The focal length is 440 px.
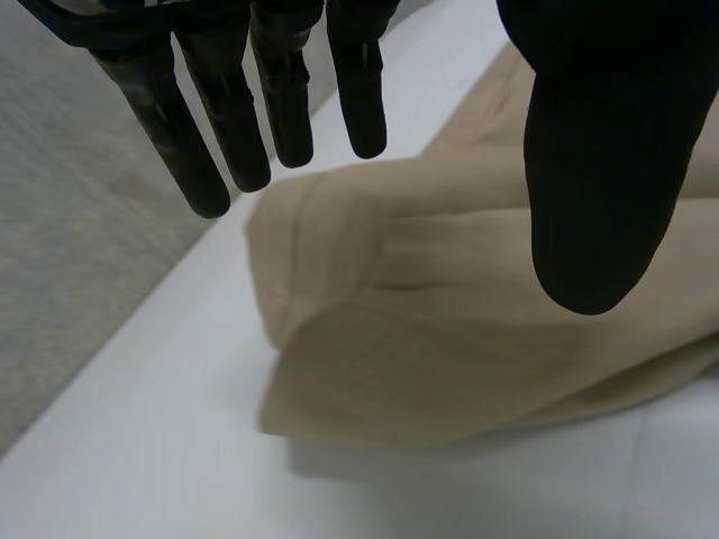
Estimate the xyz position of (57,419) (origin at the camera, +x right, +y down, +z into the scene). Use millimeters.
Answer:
(-307, 148, 443)

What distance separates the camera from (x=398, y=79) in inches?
22.39

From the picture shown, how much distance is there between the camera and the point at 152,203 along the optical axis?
0.557m

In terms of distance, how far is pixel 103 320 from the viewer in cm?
51.7

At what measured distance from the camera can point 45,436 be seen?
0.430 metres

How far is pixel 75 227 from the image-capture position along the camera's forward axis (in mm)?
500

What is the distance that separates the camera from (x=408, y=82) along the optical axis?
1.737 ft

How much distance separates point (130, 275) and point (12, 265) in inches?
4.56

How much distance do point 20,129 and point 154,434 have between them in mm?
373

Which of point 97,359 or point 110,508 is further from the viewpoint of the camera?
point 97,359

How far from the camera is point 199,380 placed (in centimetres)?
34.1

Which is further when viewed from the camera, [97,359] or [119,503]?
[97,359]

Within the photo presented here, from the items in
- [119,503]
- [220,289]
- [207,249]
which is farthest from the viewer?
[207,249]

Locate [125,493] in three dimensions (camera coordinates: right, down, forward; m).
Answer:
(-0.159, 0.149, 0.295)

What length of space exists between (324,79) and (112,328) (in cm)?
51.2

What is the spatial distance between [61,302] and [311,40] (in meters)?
0.548

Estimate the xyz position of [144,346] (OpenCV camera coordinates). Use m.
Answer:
(-0.220, 0.075, 0.446)

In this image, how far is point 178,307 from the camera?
0.468 meters

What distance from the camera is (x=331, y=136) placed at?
0.572m

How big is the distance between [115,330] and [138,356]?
0.116 metres

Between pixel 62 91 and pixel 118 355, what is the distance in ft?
1.000

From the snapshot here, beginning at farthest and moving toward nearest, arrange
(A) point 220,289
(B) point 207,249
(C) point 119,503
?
1. (B) point 207,249
2. (A) point 220,289
3. (C) point 119,503

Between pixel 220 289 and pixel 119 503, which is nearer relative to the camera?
pixel 119 503
